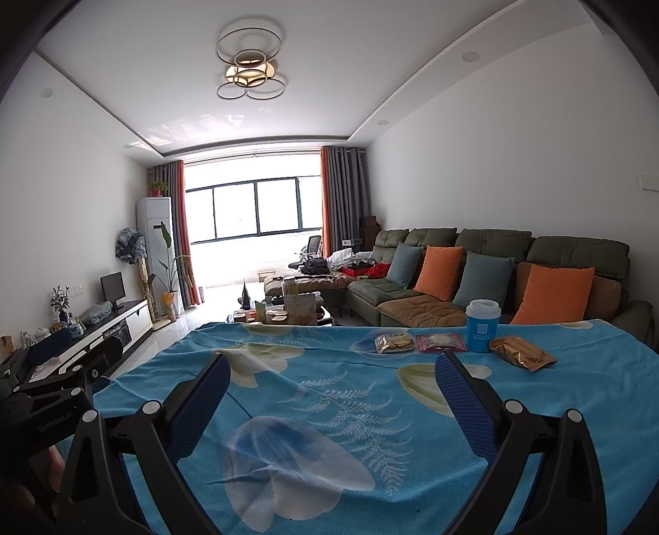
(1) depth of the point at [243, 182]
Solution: 4.522 metres.
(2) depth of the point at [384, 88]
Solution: 1.852 metres.
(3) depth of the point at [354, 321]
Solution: 2.295 metres.
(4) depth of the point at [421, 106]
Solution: 2.047 metres.
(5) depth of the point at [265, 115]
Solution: 2.320 metres.
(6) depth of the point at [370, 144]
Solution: 3.365 metres.
